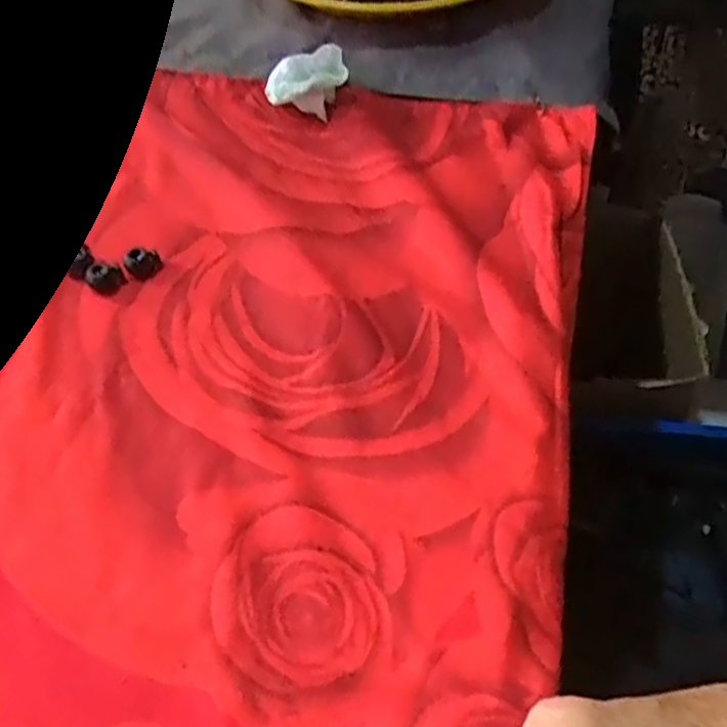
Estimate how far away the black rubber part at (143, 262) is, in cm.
42.5
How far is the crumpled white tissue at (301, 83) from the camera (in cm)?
51.3
